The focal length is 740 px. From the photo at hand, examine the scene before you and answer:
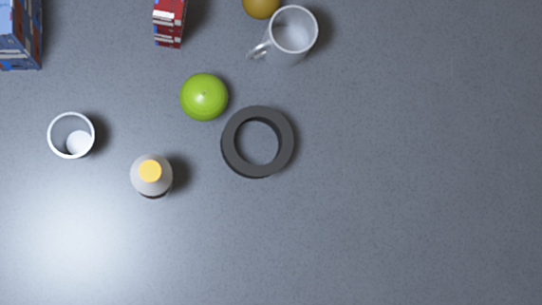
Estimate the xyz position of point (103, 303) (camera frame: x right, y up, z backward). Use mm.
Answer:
(-259, -234, -1140)

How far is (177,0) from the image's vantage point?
104.1cm

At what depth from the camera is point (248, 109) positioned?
115.4 centimetres

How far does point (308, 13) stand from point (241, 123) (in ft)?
0.655

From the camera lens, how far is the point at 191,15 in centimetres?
120.8

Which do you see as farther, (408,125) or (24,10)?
(408,125)

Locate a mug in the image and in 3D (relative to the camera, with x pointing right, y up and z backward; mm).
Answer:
(288,35), at (28, 191, -1221)

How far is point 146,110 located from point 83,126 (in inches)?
4.20

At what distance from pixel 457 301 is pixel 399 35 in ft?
1.462

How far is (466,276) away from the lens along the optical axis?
3.995ft

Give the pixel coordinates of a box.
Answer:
(171, 3)

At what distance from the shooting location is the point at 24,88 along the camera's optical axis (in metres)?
1.161

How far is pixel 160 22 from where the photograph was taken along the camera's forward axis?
3.483 feet

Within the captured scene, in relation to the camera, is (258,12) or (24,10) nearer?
(24,10)

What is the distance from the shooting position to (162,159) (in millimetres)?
1047

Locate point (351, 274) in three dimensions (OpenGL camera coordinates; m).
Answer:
(0.129, -0.195, -1.194)

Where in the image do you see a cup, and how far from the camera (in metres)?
(71, 136), 1.158 metres

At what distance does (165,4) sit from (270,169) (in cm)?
29.6

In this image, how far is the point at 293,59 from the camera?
1.155 metres
